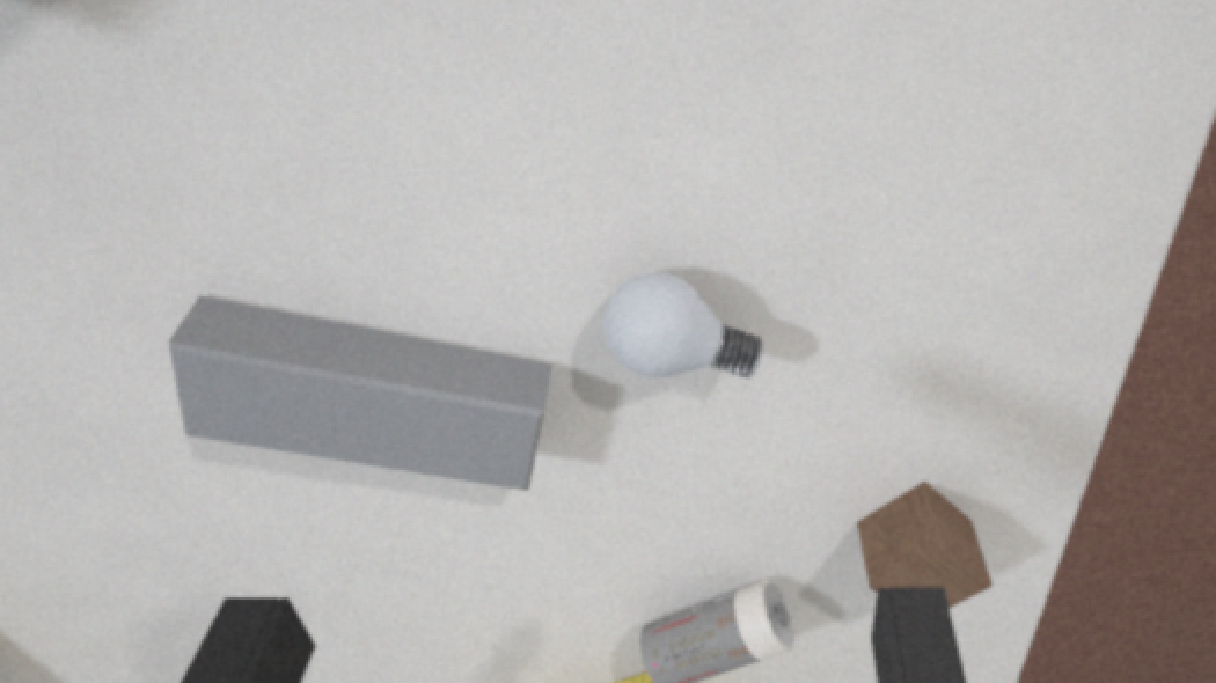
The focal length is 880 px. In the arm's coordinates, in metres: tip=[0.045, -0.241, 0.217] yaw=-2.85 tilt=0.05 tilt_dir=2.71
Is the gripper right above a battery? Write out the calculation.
Battery: pixel (716, 637)
Spot straight below the gripper: (624, 191)
Error right in the image ≈ 0.017 m
Error up in the image ≈ -0.156 m
Image right, in the arm's axes = (cos(yaw), sin(yaw)) = (cos(-2.85), sin(-2.85)) = (-0.958, -0.287)
Image up, in the arm's axes = (-sin(yaw), cos(yaw)) = (0.287, -0.958)
Move = error right * image right + error up * image up = 0.017 * (-0.958, -0.287) + (-0.156) * (0.287, -0.958) = (-0.061, 0.145) m
New position = tip + move = (0.045, -0.241) + (-0.061, 0.145) = (-0.016, -0.096) m
Length of the move = sqrt((-0.061)^2 + 0.145^2) = 0.157 m
Lined up (within 0.02 m)? 0.157 >= 0.02, so no
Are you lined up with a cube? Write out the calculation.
Cube: pixel (923, 545)
Spot straight below the gripper: (624, 191)
Error right in the image ≈ 0.081 m
Error up in the image ≈ -0.109 m
Image right, in the arm's axes = (cos(yaw), sin(yaw)) = (cos(-2.85), sin(-2.85)) = (-0.958, -0.287)
Image up, in the arm's axes = (-sin(yaw), cos(yaw)) = (0.287, -0.958)
Move = error right * image right + error up * image up = 0.081 * (-0.958, -0.287) + (-0.109) * (0.287, -0.958) = (-0.109, 0.081) m
New position = tip + move = (0.045, -0.241) + (-0.109, 0.081) = (-0.064, -0.160) m
Length of the move = sqrt((-0.109)^2 + 0.081^2) = 0.136 m
Lined up (within 0.02 m)? 0.136 >= 0.02, so no
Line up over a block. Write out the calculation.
Block: pixel (357, 394)
Spot straight below the gripper: (624, 191)
Error right in the image ≈ -0.070 m
Error up in the image ≈ -0.041 m
Image right, in the arm's axes = (cos(yaw), sin(yaw)) = (cos(-2.85), sin(-2.85)) = (-0.958, -0.287)
Image up, in the arm's axes = (-sin(yaw), cos(yaw)) = (0.287, -0.958)
Move = error right * image right + error up * image up = -0.070 * (-0.958, -0.287) + (-0.041) * (0.287, -0.958) = (0.055, 0.059) m
New position = tip + move = (0.045, -0.241) + (0.055, 0.059) = (0.100, -0.182) m
Length of the move = sqrt(0.055^2 + 0.059^2) = 0.081 m
Lined up before moving (within 0.02 m)? 0.081 >= 0.02, so no
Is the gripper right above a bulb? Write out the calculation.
Bulb: pixel (672, 332)
Spot straight below the gripper: (624, 191)
Error right in the image ≈ 0.010 m
Error up in the image ≈ -0.025 m
Image right, in the arm's axes = (cos(yaw), sin(yaw)) = (cos(-2.85), sin(-2.85)) = (-0.958, -0.287)
Image up, in the arm's axes = (-sin(yaw), cos(yaw)) = (0.287, -0.958)
Move = error right * image right + error up * image up = 0.010 * (-0.958, -0.287) + (-0.025) * (0.287, -0.958) = (-0.017, 0.021) m
New position = tip + move = (0.045, -0.241) + (-0.017, 0.021) = (0.028, -0.220) m
Length of the move = sqrt((-0.017)^2 + 0.021^2) = 0.027 m
Lined up (within 0.02 m)? 0.027 >= 0.02, so no
